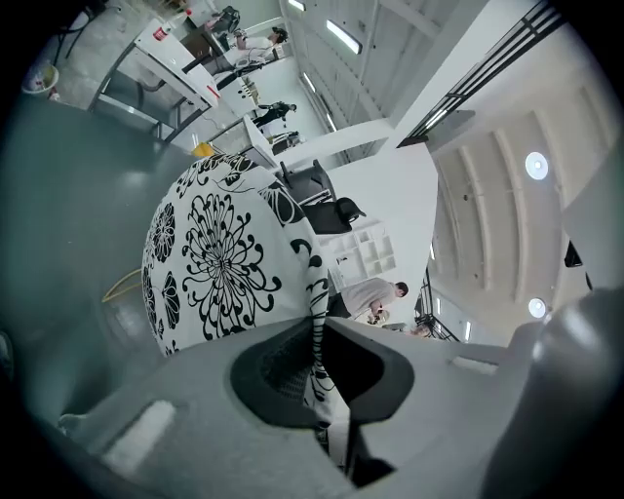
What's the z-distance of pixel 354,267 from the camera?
About 2.78 metres.

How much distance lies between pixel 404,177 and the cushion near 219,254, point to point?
About 3.37 metres.

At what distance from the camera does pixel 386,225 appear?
About 2.65 metres.

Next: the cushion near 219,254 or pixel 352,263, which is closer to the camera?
The cushion near 219,254.

